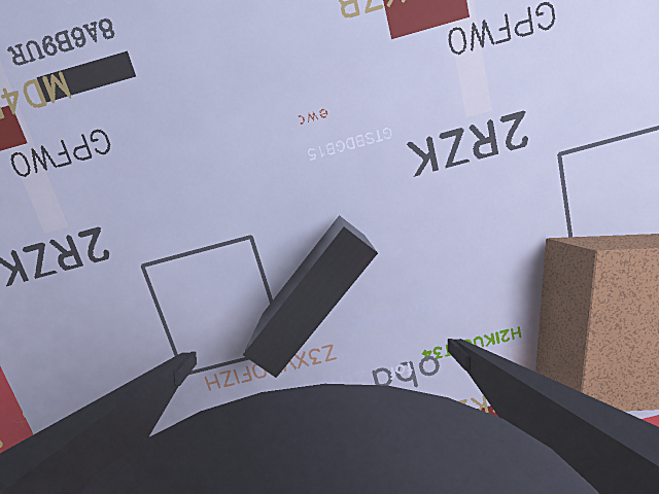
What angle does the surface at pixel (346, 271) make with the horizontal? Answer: 0 degrees
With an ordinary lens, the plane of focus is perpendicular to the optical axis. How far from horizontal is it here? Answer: 11 degrees
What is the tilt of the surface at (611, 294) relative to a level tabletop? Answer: 0 degrees
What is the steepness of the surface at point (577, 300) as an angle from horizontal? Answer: 90 degrees
